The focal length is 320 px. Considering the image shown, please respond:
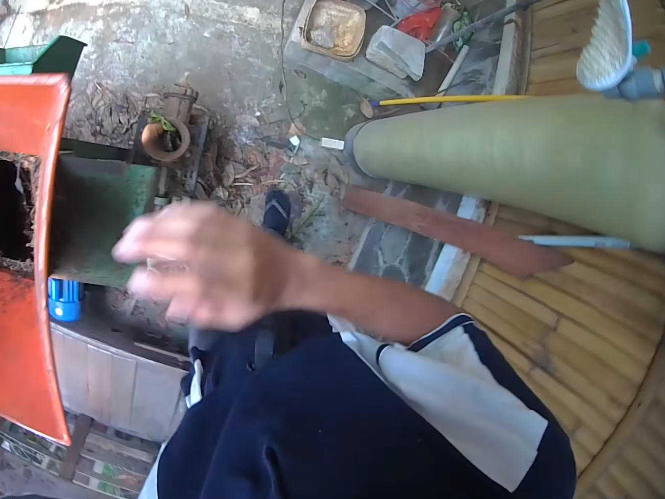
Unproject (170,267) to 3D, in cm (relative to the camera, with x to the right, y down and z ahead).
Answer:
(-10.9, 1.3, 19.4)

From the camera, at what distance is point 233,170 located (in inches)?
49.18

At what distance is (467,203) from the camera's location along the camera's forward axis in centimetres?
87.3

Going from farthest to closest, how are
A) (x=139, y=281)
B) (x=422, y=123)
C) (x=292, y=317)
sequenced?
(x=422, y=123), (x=292, y=317), (x=139, y=281)

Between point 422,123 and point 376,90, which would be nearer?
point 422,123

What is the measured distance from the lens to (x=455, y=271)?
90.2 centimetres

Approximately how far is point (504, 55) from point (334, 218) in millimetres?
1058

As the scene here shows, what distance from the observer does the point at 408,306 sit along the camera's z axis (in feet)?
1.188

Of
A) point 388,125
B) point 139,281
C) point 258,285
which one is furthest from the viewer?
point 388,125

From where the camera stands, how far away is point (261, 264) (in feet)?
0.825

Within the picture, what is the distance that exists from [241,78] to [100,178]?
41.74 inches

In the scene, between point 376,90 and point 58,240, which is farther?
point 376,90

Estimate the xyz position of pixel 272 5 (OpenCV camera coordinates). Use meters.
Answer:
(-0.220, -1.141, 1.130)

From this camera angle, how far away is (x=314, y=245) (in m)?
1.501

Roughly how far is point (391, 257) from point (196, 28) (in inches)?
51.91

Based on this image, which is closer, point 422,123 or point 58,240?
point 58,240

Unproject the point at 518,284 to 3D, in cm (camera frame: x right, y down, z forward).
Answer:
(49.0, 9.2, 71.4)

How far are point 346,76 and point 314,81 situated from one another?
0.157 m

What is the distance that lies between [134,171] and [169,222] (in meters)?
0.249

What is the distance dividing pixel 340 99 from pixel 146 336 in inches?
58.48

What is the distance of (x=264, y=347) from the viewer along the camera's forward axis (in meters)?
0.388

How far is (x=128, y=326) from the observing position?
124.9 cm

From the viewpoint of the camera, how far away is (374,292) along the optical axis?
13.78 inches
